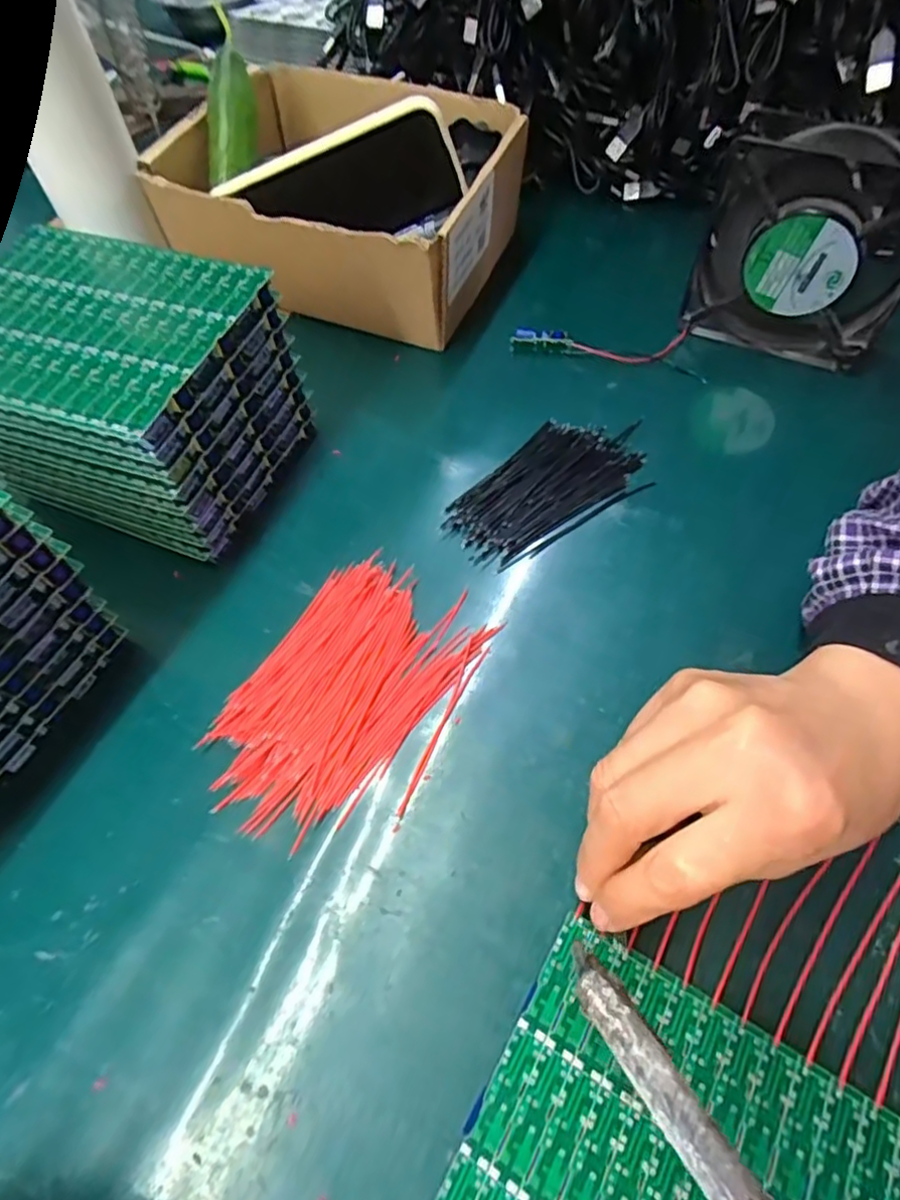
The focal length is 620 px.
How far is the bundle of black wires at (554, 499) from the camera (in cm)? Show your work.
Opposite edges: (460, 538), (638, 424)
Physical span ≈ 12.5 cm
Span in the image = √((638 - 460)² + (538 - 424)²) = 211 px
Distance = focal length · physical span / span in the image = 620 · 12.5 / 211 = 36.7 cm
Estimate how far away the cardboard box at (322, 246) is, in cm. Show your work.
Opposite edges: (145, 151), (505, 251)
Physical span ≈ 27.6 cm
Span in the image = √((505 - 145)² + (251 - 151)²) = 374 px
Distance = focal length · physical span / span in the image = 620 · 27.6 / 374 = 45.8 cm
